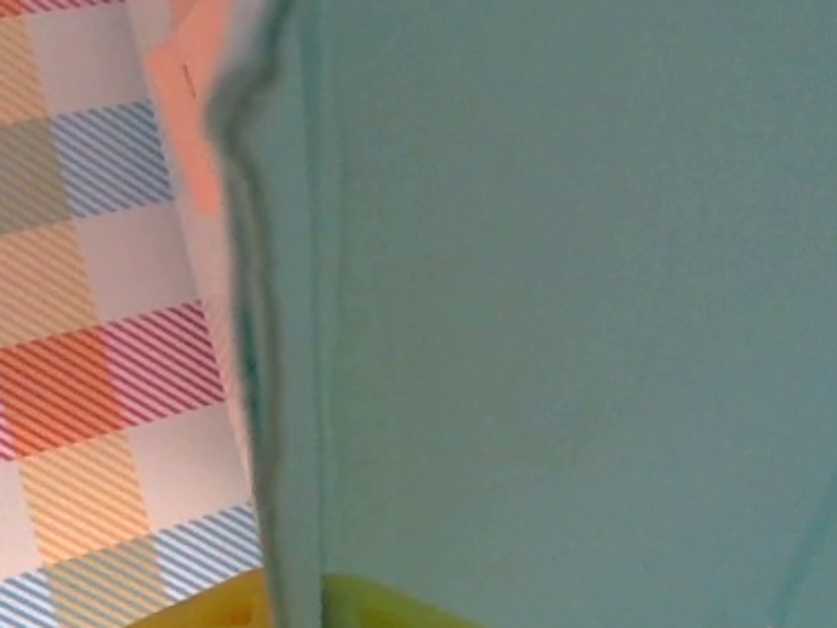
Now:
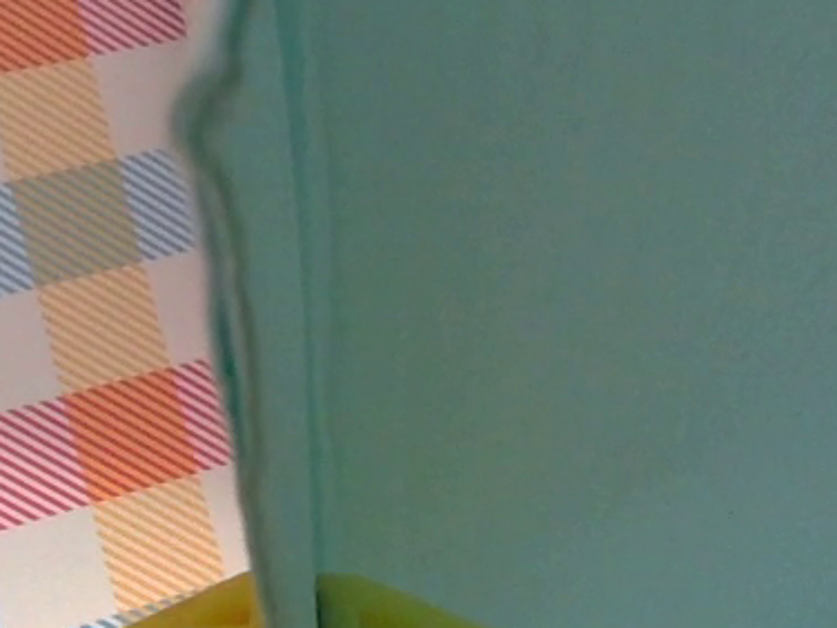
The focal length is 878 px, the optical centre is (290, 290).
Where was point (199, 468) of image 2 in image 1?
[125, 424]
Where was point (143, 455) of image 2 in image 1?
[70, 410]
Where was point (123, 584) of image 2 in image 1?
[48, 538]
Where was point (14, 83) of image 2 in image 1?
out of view
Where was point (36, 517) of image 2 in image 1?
out of view
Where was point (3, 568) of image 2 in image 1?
out of view
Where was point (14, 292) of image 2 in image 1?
out of view
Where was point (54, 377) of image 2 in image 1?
out of view
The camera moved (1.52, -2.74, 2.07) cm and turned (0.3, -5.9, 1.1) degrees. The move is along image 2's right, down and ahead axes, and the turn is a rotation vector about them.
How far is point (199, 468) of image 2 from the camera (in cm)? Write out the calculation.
Same point in image 1: (125, 424)
Lens distortion: small
Corrected for the turn = (125, 424) rotated by (-0.3, 5.9, -1.1) degrees = (220, 429)
Parallax in y = 429 - 468 = -39 px
Pixels from centre = 429 - 290 = 139 px
Depth = (focal length * move down - pixels from centre * move ahead) / parallax = (878 * (-2.74) - 139 * 2.07) / (-39) = (-2405.72 - 287.73) / (-39) = -2693.45 / (-39) = 69.1 cm
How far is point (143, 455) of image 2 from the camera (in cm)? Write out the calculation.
Same point in image 1: (70, 410)
Lens distortion: small
Corrected for the turn = (70, 410) rotated by (-0.3, 5.9, -1.1) degrees = (166, 416)
Parallax in y = 416 - 455 = -39 px
Pixels from centre = 416 - 290 = 126 px
Depth = (focal length * move down - pixels from centre * move ahead) / parallax = (878 * (-2.74) - 126 * 2.07) / (-39) = (-2405.72 - 260.82) / (-39) = -2666.54 / (-39) = 68.4 cm
